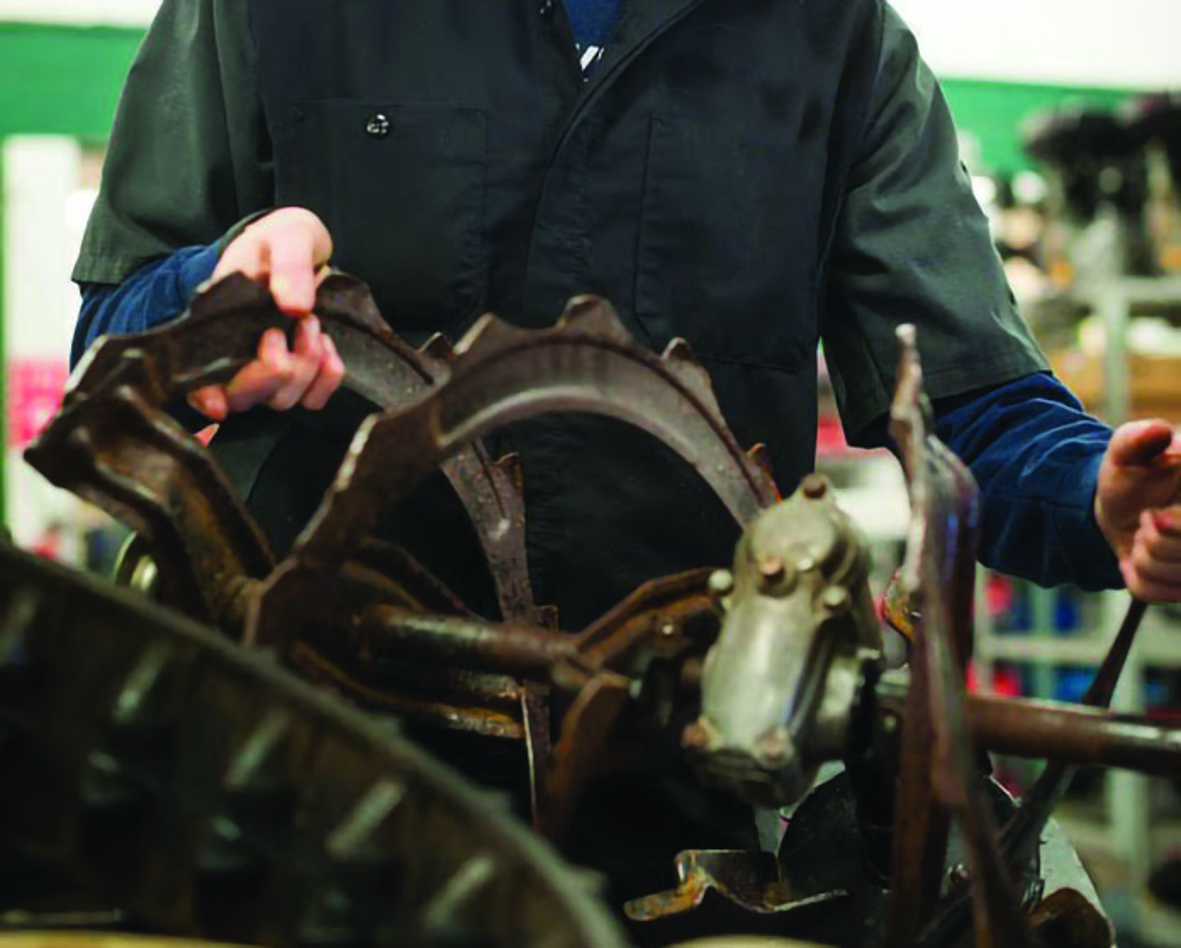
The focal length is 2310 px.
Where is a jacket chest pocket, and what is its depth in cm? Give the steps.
Pixel: (730, 243)
Opposite edges: (713, 128), (750, 362)
Apparent span = √((750 - 713)² + (362 - 128)²) = 237 px
Physical span ≈ 16.8 cm
Distance = focal length · physical span / apparent span = 2310 · 16.8 / 237 = 163.7 cm
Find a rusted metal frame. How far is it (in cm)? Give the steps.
Pixel: (514, 395)
Opposite edges: (260, 599), (698, 370)
Apparent span = √((698 - 260)² + (599 - 370)²) = 494 px
Physical span ≈ 24.6 cm
Distance = focal length · physical span / apparent span = 2310 · 24.6 / 494 = 115.0 cm
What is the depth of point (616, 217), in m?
1.618
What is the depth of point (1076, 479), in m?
1.426
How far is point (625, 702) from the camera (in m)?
1.119
